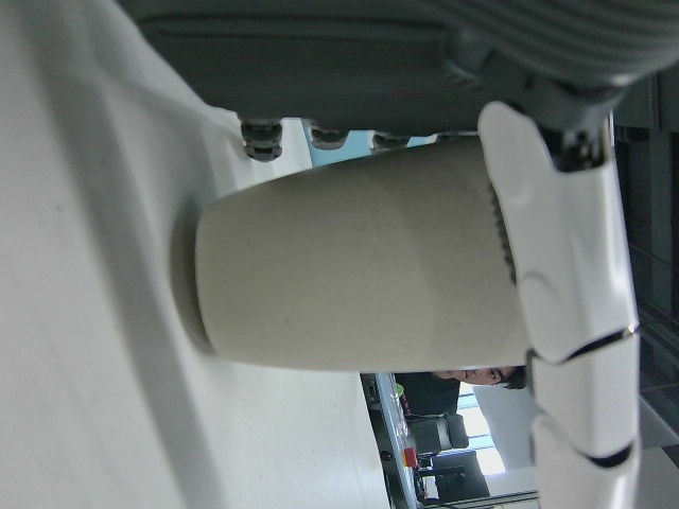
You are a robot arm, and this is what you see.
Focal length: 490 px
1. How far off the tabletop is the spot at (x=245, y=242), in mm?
27 millimeters
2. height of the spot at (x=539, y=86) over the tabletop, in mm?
90 millimeters
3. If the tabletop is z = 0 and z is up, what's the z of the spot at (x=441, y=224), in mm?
77 millimeters
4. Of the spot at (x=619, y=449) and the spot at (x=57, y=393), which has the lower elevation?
The spot at (x=57, y=393)
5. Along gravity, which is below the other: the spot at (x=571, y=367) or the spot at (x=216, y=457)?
The spot at (x=216, y=457)
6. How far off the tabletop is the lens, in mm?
66 millimeters
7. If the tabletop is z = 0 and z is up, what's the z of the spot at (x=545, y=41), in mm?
88 millimeters
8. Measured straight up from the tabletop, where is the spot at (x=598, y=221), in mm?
96 millimeters
